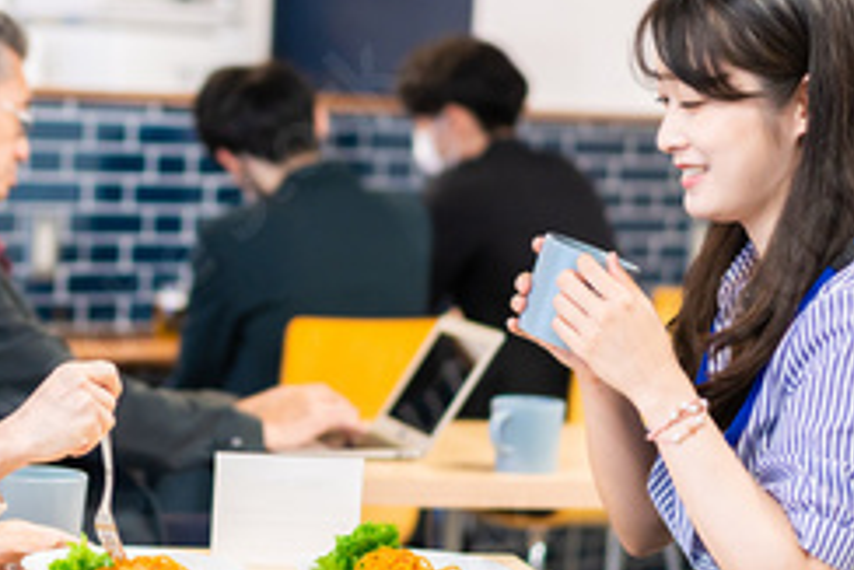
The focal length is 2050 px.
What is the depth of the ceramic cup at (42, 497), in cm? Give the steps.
Edges: (0, 492), (87, 492)
Physical span: about 9.0 cm
Apparent span = 87 - 0 = 87 px
Distance from the camera = focal length * physical span / apparent span = 2050 * 9.0 / 87 = 212.1 cm
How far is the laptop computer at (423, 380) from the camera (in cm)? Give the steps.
Edges: (482, 325), (368, 454)
Physical span: about 23.8 cm
Apparent span = sqrt((482 - 368)^2 + (454 - 325)^2) = 172 px
Distance from the camera = focal length * physical span / apparent span = 2050 * 23.8 / 172 = 283.7 cm
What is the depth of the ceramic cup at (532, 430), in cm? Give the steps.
Edges: (526, 395), (526, 473)
Physical span: about 10.6 cm
Apparent span = 473 - 395 = 78 px
Distance from the camera = focal length * physical span / apparent span = 2050 * 10.6 / 78 = 278.6 cm
